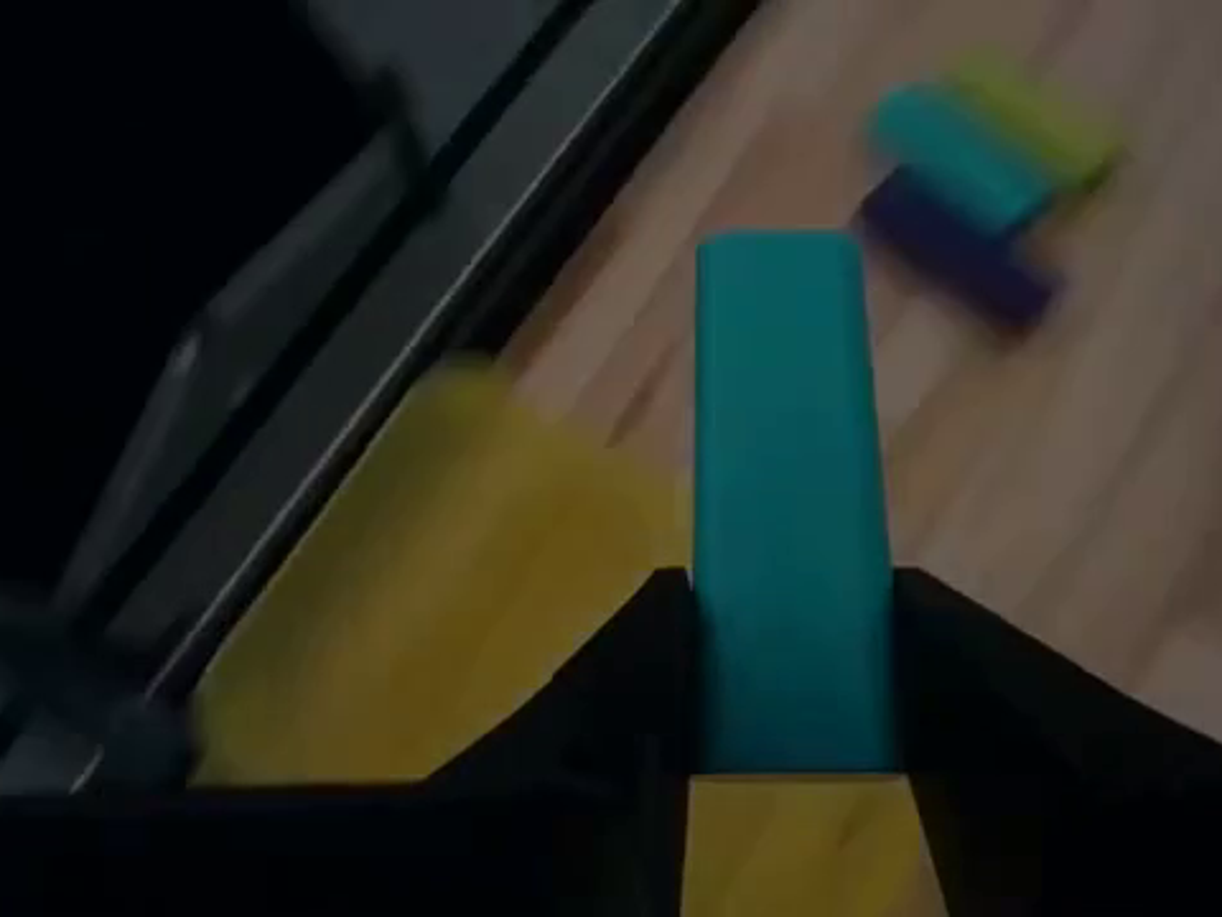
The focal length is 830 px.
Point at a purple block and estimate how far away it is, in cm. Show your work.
Position in the image: (966, 255)
Edge pixels: (872, 193), (1044, 307)
Size in pixels = √((1044 − 872)² + (307 − 193)²) = 206 px
Real size ≈ 7.3 cm
Distance = focal length × real size ÷ size in pixels = 830 × 7.3 ÷ 206 = 29.4 cm
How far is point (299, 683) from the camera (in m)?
0.27
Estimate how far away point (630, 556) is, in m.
0.28
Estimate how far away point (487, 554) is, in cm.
28.7
